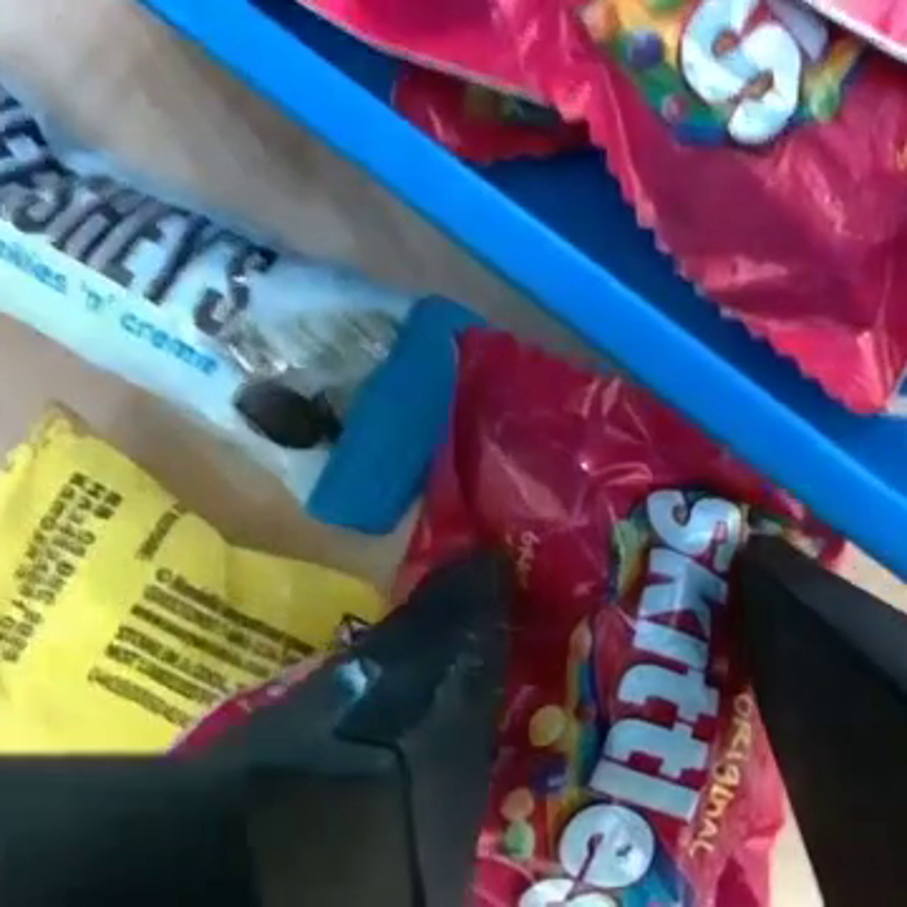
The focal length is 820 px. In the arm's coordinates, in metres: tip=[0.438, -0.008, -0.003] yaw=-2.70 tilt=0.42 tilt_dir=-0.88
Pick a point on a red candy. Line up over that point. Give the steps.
Red candy: pixel (583, 479)
Going straight down, the gripper lands at: (643, 587)
Gap right in the image ≈ -0.007 m
Gap up in the image ≈ 0.014 m
Image right, in the arm's axes = (cos(yaw), sin(yaw)) = (cos(-2.70), sin(-2.70)) = (-0.904, -0.427)
Image up, in the arm's axes = (-sin(yaw), cos(yaw)) = (0.427, -0.904)
Move = gap right * image right + gap up * image up = -0.007 * (-0.904, -0.427) + 0.014 * (0.427, -0.904) = (0.012, -0.010) m
New position = tip + move = (0.438, -0.008) + (0.012, -0.010) = (0.450, -0.018) m
Length of the move = sqrt(0.012^2 + (-0.010)^2) = 0.016 m
Lined up before the move (within 0.02 m)? 0.016 < 0.02, so yes
